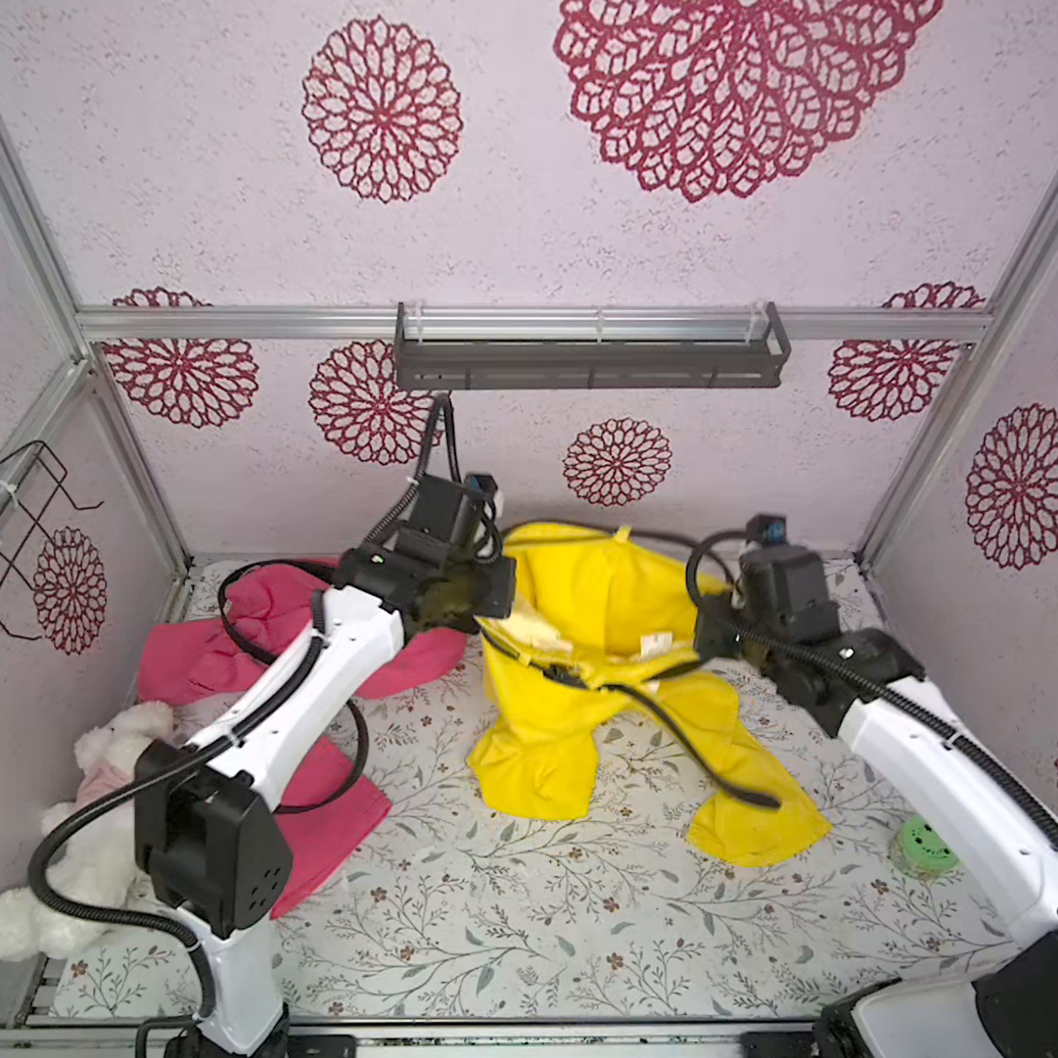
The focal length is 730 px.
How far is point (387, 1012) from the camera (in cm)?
79.6
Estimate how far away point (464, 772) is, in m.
0.98
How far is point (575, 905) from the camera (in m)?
0.87
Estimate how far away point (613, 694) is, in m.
0.80
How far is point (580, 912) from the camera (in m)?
0.87
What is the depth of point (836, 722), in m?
0.55
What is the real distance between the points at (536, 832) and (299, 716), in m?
0.50
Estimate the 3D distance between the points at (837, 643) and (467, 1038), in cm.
56.7
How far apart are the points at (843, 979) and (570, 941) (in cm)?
30.7
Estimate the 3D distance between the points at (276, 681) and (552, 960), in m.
0.51
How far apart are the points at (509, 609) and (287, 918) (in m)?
0.46
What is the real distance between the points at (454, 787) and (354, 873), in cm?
16.6
